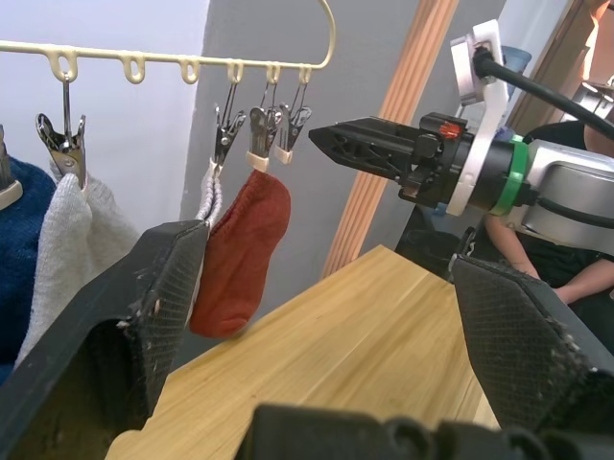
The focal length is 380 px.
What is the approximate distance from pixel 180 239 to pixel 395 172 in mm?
192

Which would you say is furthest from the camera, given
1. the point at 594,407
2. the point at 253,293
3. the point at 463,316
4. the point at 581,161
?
the point at 253,293

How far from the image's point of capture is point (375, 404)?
0.36 meters

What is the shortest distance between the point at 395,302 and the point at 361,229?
0.12 metres

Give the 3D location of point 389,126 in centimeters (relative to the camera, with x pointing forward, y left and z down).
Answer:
(25.1, -5.7, -7.1)

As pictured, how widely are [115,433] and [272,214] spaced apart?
0.780ft

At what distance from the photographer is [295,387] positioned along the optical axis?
0.37 meters

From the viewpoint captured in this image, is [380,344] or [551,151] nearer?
[551,151]

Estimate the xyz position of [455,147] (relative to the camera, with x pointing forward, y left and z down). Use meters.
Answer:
(0.233, -0.093, -0.054)

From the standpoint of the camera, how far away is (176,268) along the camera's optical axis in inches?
2.97

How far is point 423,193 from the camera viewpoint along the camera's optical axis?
0.25m

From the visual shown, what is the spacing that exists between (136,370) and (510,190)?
23.0cm

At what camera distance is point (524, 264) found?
1039 mm

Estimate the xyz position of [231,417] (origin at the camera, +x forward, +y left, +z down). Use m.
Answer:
(0.327, 0.063, 0.159)

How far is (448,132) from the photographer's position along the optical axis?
0.773 feet

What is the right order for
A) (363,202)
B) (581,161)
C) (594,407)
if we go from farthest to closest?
(363,202), (581,161), (594,407)

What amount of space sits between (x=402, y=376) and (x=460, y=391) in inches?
2.39

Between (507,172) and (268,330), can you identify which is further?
(268,330)

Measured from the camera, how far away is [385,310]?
49.7 cm

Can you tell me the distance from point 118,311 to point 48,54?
6.40 inches

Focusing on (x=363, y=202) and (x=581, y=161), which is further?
(x=363, y=202)

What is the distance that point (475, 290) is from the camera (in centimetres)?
9.3

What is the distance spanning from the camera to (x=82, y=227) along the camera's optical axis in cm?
18.3
